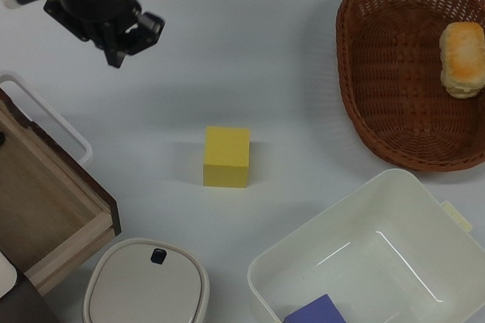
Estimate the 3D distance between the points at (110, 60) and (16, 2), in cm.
19.6
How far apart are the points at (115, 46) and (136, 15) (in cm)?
6.1
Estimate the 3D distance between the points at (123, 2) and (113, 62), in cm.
13.4
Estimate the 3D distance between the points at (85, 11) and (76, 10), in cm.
0.9
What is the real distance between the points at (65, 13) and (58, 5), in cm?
1.1
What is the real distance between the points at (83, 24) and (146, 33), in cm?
6.7
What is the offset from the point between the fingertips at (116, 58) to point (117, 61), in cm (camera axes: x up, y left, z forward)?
-0.6, -0.4, -1.1
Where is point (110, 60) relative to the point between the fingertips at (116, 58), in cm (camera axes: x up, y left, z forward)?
-0.5, 0.4, -1.4
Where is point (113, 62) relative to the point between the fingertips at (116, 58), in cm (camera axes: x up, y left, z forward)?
-0.8, 0.0, -1.5
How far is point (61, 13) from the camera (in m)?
0.686
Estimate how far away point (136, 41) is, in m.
0.688
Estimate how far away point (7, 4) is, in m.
0.562
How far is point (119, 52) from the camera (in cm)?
73.5
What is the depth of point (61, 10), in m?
0.687
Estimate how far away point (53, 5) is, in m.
0.683
